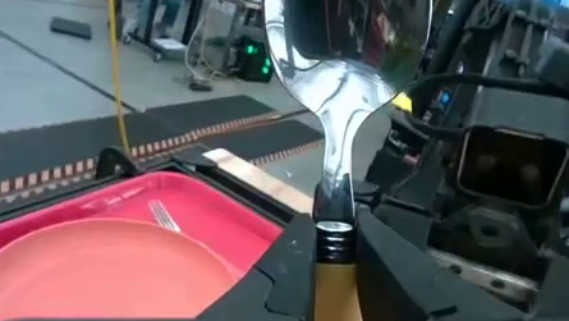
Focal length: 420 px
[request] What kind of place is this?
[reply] A workshop or robotics lab
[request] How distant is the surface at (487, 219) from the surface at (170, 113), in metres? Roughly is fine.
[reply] About 3.1 m.
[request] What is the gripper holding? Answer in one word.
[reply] Spoon
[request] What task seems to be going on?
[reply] Moving tableware, perhaps setting a tray
